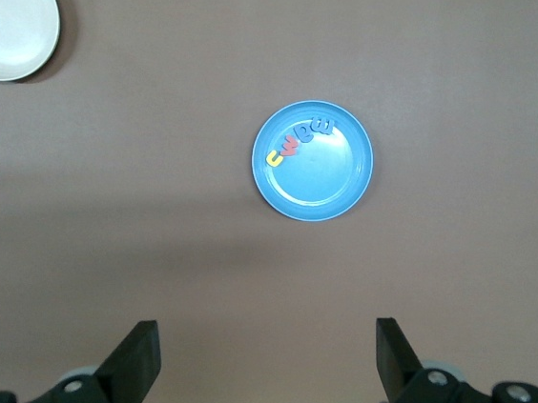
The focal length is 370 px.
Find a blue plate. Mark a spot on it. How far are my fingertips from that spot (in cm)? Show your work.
Where the fingertips would meet: at (268, 324), depth ≈ 16.4 cm
Blue plate: at (313, 155), depth ≈ 61.9 cm
Forward = object depth - fingertip depth = 61.9 - 16.4 = 45.5 cm
Right of the fingertips ≈ 4.5 cm
Down from the fingertips ≈ -11.7 cm
Distance = sqrt(forward^2 + right^2 + down^2) = sqrt(45.5^2 + 4.5^2 + (-11.7)^2) = 47.2 cm
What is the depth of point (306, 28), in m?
0.602
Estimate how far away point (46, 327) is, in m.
0.665
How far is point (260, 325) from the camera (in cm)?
65.8
